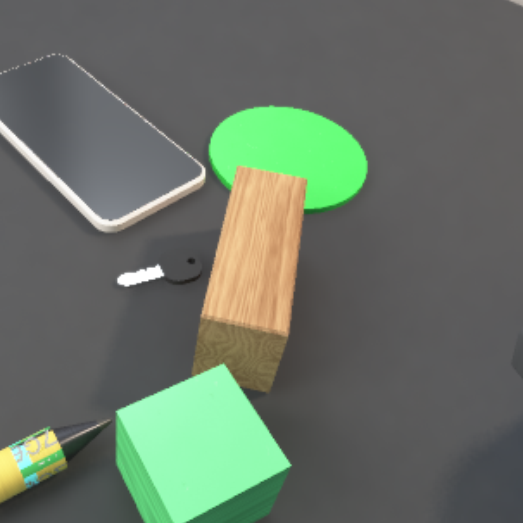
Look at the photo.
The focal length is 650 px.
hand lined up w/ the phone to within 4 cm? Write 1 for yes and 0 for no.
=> 0
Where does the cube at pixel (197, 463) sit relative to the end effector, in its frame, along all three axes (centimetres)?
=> 0.6 to the left, then 9.2 down, then 7.9 forward
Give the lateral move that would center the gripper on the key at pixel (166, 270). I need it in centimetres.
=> 2.0 to the left
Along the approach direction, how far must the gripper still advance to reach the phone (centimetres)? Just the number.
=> 27.1
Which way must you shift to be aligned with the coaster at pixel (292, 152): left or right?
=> right
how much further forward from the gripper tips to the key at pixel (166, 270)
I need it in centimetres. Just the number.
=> 19.7
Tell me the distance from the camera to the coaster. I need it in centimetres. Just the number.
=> 37.8
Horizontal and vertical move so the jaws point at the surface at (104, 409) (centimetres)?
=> 4.3 to the left, then 11.1 down
